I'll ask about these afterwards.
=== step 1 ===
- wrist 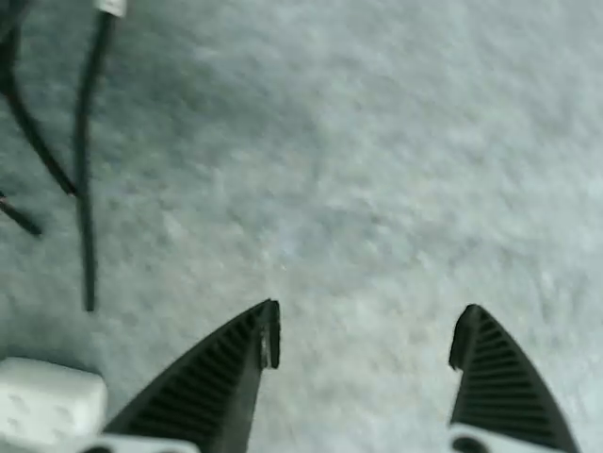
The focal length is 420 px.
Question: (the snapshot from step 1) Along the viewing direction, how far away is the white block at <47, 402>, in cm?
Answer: 19

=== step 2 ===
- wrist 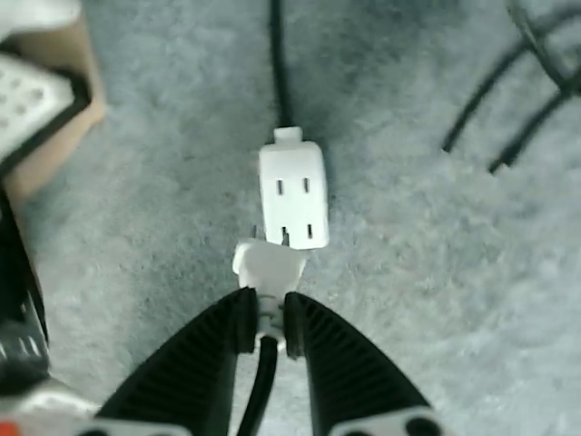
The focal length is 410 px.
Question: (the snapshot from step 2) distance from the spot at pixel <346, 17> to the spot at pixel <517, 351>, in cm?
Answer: 21

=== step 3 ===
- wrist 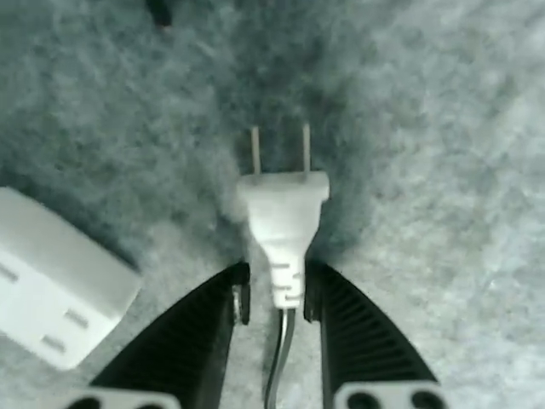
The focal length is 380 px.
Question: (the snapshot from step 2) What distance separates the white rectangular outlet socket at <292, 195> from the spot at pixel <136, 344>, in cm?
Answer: 12

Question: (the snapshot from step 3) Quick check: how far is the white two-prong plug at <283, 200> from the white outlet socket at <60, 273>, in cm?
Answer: 6

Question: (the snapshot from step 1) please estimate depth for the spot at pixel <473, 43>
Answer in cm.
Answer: 19

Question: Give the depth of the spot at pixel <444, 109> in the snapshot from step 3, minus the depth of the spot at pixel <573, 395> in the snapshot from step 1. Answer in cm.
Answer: -11

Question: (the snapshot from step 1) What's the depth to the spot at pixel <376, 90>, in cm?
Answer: 19

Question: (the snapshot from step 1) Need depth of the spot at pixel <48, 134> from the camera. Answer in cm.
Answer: 19

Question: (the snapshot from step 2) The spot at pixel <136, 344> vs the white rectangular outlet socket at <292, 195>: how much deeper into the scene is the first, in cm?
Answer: 4

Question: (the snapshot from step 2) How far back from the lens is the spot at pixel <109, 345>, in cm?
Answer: 22

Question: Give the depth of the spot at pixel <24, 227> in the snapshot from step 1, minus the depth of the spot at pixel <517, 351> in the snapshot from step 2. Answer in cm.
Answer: -5

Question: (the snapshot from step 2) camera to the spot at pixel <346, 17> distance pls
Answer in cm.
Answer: 18

